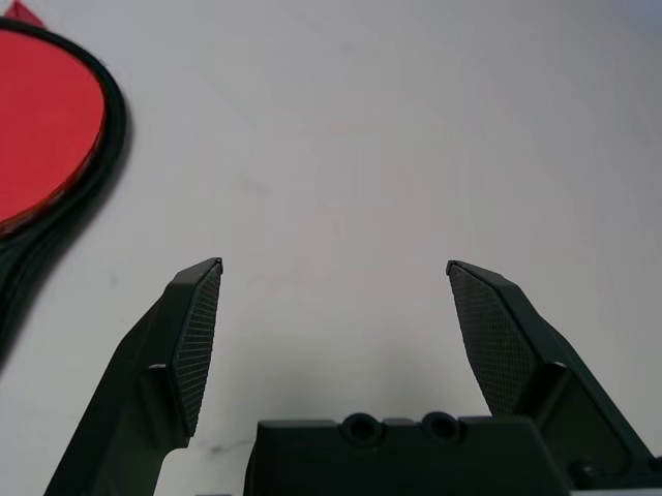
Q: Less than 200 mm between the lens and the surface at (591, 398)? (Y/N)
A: Y
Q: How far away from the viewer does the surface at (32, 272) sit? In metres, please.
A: About 0.209 m.
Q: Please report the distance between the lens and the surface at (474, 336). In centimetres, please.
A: About 11.8 cm from the camera.
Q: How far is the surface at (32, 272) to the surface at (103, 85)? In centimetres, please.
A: ~13.1 cm
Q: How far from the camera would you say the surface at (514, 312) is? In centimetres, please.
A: 9.7 cm or so.
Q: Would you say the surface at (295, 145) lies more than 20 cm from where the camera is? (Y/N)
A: Y
